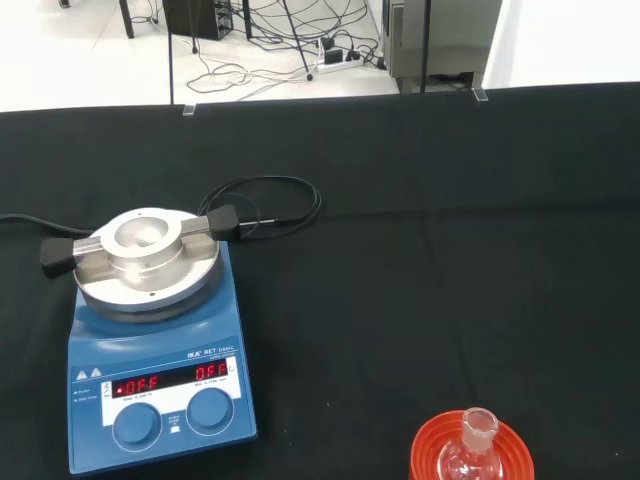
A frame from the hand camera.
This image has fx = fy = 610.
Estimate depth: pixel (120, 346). 57.0 centimetres
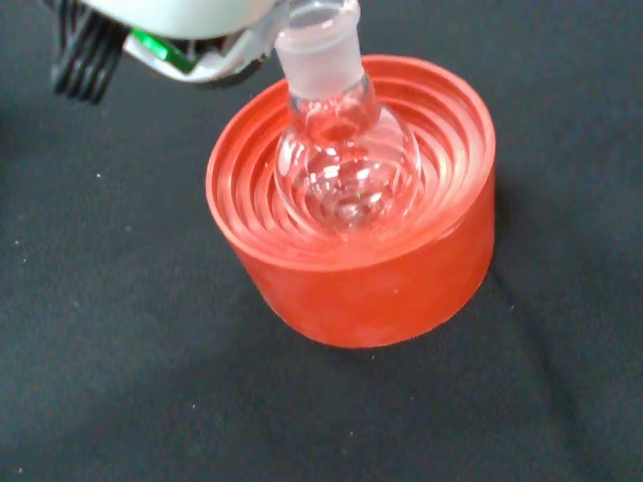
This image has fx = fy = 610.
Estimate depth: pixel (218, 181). 20.8 centimetres
